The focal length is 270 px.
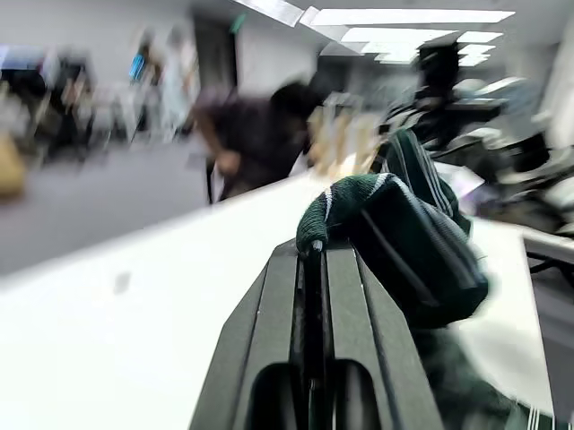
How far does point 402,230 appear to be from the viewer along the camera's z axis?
103 mm

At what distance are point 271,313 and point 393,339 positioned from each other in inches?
1.06

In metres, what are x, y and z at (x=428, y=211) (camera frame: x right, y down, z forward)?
(0.050, -0.007, 0.103)

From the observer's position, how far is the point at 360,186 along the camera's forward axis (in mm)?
97

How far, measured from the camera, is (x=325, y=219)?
0.088m

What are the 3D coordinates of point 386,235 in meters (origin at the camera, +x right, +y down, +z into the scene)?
(0.034, 0.002, 0.104)

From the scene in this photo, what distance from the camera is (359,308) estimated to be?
62mm

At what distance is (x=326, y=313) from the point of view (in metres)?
0.062

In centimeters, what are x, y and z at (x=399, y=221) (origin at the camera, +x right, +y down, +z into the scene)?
(3.8, -0.3, 10.3)

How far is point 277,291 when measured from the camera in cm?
6.8

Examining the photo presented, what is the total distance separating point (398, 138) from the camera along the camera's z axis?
146 millimetres

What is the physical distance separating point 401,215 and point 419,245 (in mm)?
14

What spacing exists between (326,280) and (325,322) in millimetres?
12

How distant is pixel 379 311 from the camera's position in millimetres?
61

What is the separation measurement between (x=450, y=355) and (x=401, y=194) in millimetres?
126

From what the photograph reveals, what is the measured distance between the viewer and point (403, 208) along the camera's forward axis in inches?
4.00
